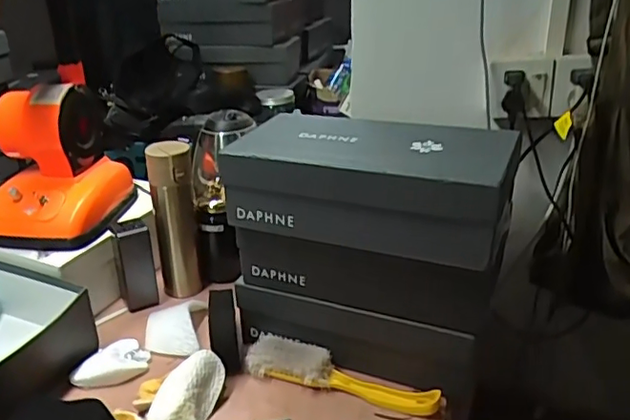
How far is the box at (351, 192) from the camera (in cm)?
64.2
